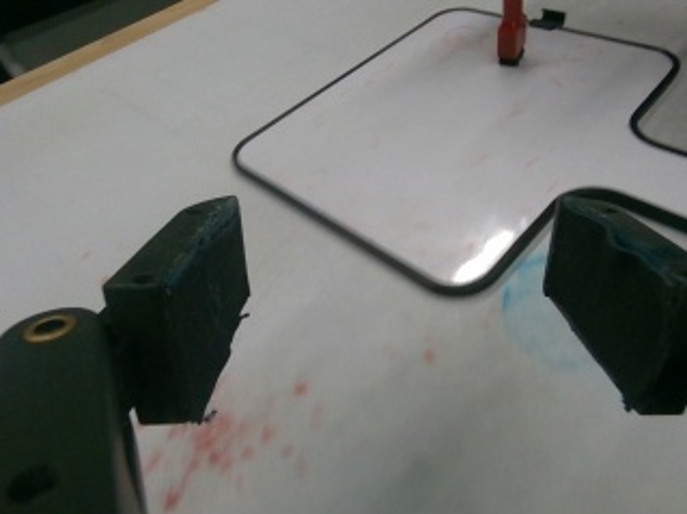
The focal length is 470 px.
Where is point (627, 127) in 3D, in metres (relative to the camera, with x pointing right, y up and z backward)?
(0.135, 0.061, -0.212)

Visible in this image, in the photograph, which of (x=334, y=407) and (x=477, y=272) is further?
(x=477, y=272)

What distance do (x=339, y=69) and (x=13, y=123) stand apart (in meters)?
0.22

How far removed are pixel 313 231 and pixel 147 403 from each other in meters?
0.13

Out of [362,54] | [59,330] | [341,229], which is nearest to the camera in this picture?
[59,330]

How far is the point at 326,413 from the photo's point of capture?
6.01 inches

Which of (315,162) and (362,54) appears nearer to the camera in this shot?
(315,162)

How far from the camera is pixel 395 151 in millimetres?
230

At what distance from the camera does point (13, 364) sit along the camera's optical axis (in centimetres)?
6.6

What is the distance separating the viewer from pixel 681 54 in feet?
0.81

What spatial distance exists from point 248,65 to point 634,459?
0.31 meters

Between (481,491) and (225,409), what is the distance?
0.09m

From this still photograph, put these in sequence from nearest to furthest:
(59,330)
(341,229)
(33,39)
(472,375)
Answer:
(59,330), (472,375), (341,229), (33,39)

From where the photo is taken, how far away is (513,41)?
25.4cm

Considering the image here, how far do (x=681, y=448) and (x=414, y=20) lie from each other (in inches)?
12.07

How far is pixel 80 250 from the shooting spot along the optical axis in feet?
0.75

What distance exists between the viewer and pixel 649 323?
7.6 centimetres

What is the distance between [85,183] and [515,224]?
229 mm

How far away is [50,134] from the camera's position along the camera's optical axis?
12.16 inches

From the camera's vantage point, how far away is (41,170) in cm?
28.2

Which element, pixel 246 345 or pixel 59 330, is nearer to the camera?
pixel 59 330

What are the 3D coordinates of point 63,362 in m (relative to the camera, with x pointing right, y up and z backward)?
(-0.038, -0.014, -0.066)

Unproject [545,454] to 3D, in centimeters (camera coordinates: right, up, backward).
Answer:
(5.9, -5.8, -13.2)
